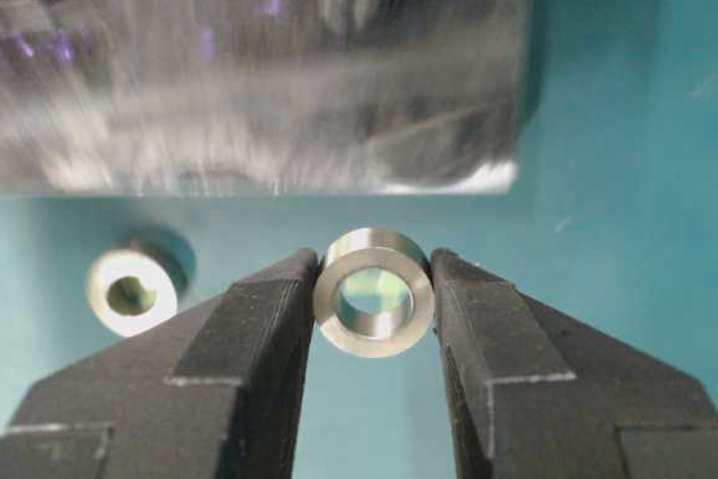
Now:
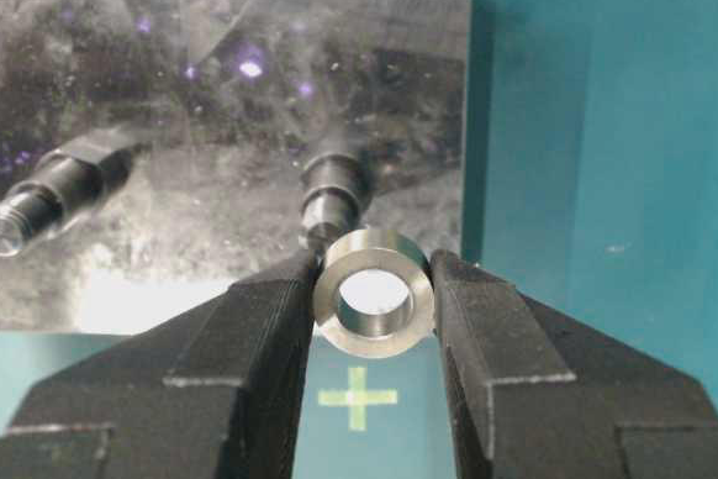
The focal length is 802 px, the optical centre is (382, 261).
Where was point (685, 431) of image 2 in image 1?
on the gripper
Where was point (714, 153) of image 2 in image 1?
out of view
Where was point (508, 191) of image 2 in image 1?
[573, 18]
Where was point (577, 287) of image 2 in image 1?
[656, 140]
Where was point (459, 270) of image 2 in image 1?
on the gripper
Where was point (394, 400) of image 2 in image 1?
hidden
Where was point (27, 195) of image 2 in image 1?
out of view
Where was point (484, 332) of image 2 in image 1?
on the gripper
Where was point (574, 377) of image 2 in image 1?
on the gripper
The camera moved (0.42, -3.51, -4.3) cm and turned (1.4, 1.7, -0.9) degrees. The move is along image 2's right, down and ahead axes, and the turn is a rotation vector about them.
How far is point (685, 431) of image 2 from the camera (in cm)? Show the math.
In image 1: it moves with the camera, so can't triangulate
Depth ≈ 8.0 cm
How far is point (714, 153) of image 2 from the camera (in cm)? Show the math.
In image 1: out of view, so can't triangulate
Depth ≈ 24.9 cm
